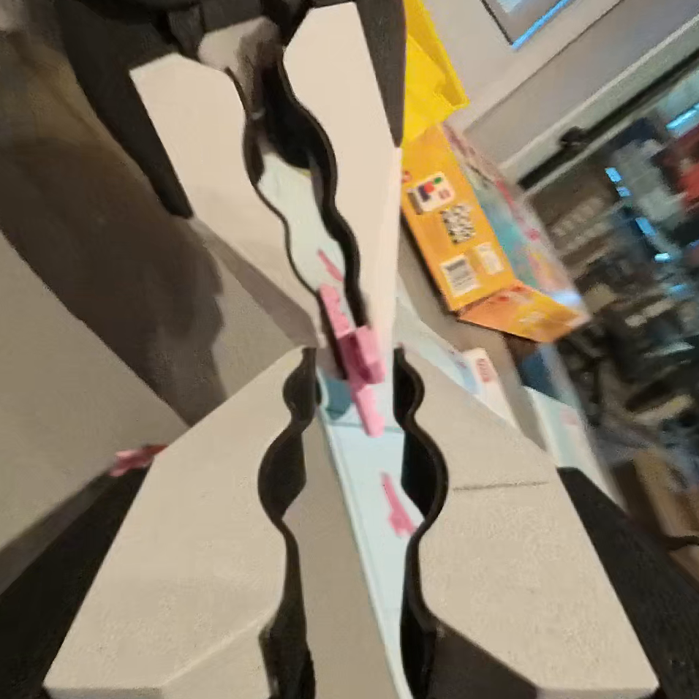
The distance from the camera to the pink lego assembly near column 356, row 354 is 17.2 centimetres.
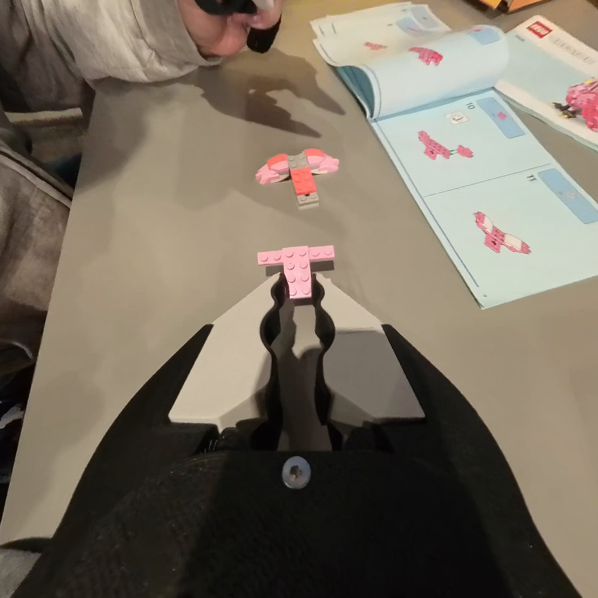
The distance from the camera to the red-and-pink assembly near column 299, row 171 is 20.2 centimetres.
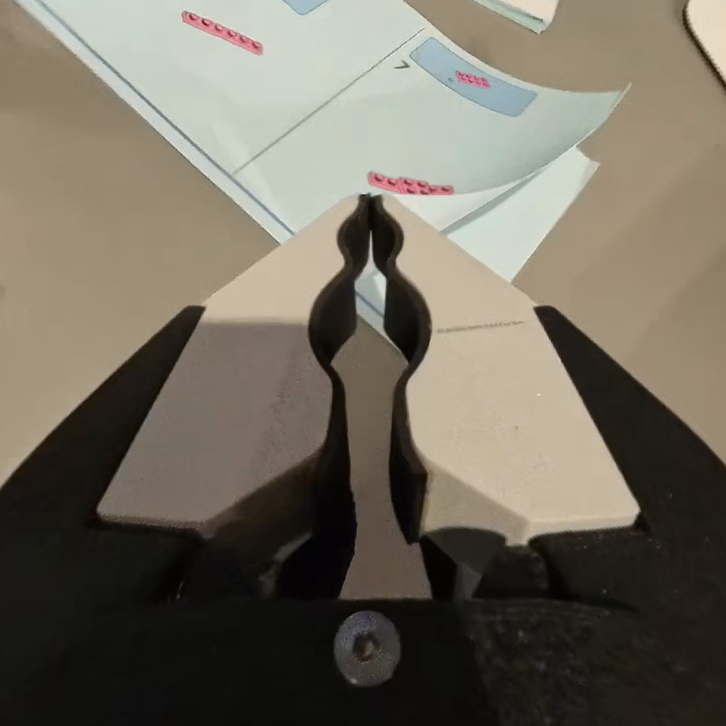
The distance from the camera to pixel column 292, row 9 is 20.9 centimetres.
